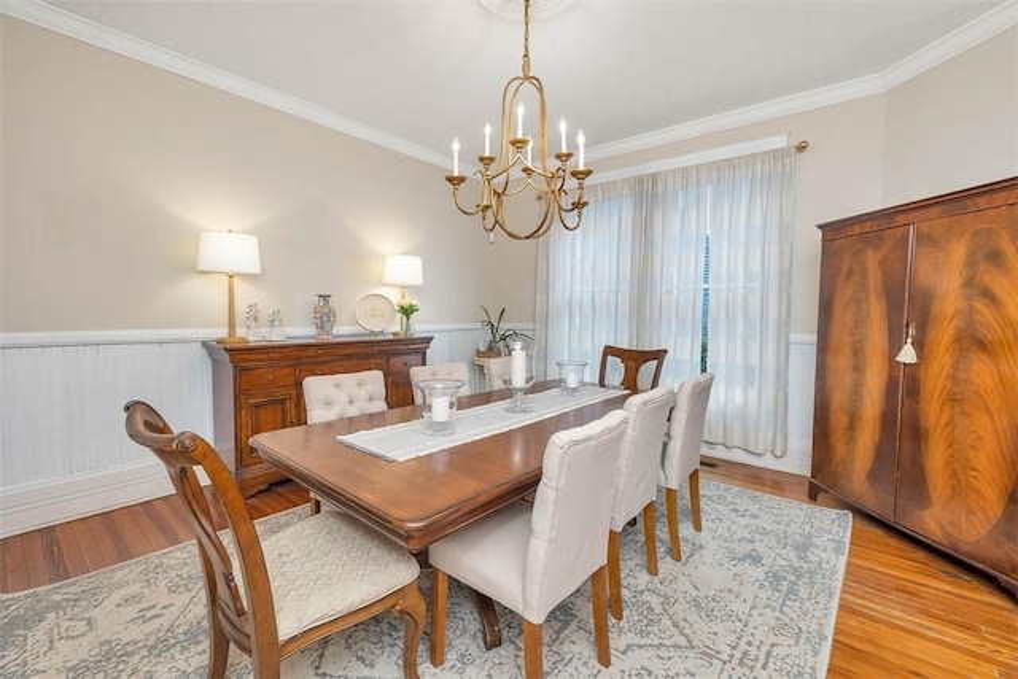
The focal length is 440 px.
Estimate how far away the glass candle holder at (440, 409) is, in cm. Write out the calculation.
Edges: (440, 379), (440, 433)
True size ≈ 21.7 cm
Apparent size = 433 - 379 = 54 px
Depth = focal length * true size / apparent size = 440 * 21.7 / 54 = 176.8 cm
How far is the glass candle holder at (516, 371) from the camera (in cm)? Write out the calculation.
Edges: (519, 338), (517, 413)
True size ≈ 36.9 cm
Apparent size = sqrt((519 - 517)^2 + (413 - 338)^2) = 75 px
Depth = focal length * true size / apparent size = 440 * 36.9 / 75 = 216.5 cm
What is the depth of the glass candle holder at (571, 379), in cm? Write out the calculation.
Edges: (570, 360), (570, 394)
True size ≈ 20.1 cm
Apparent size = 394 - 360 = 34 px
Depth = focal length * true size / apparent size = 440 * 20.1 / 34 = 260.1 cm
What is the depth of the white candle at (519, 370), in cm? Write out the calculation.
Edges: (518, 348), (518, 388)
True size ≈ 19.9 cm
Apparent size = 388 - 348 = 40 px
Depth = focal length * true size / apparent size = 440 * 19.9 / 40 = 218.9 cm
